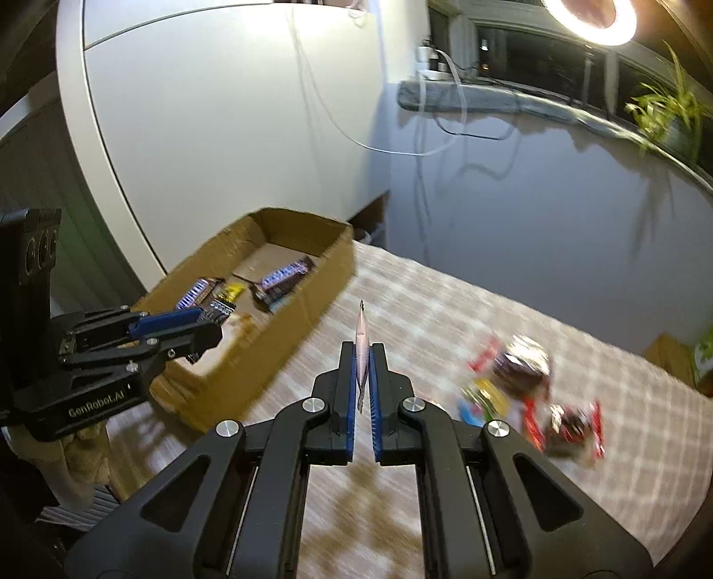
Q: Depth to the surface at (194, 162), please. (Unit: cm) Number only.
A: 31.3
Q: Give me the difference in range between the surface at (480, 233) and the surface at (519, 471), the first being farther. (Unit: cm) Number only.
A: 63.2
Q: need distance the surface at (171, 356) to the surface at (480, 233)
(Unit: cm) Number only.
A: 73.0
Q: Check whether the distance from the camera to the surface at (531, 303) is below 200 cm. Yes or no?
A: Yes
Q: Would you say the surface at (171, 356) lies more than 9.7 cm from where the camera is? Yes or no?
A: Yes
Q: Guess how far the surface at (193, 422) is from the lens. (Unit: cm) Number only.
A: 16.0
